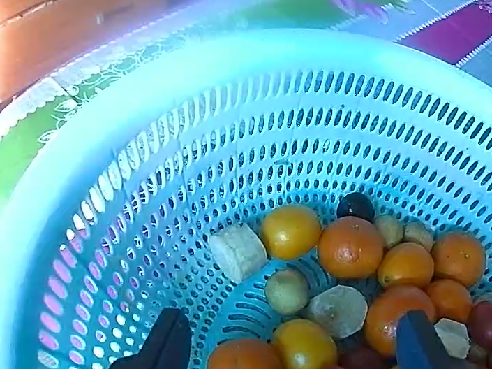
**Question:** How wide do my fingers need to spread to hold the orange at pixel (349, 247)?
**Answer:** 4.1 cm.

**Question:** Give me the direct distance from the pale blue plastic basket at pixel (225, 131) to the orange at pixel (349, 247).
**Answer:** 9.9 cm.

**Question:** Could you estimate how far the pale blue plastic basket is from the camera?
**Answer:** 22.0 cm.

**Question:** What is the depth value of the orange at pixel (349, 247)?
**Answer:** 25.2 cm.

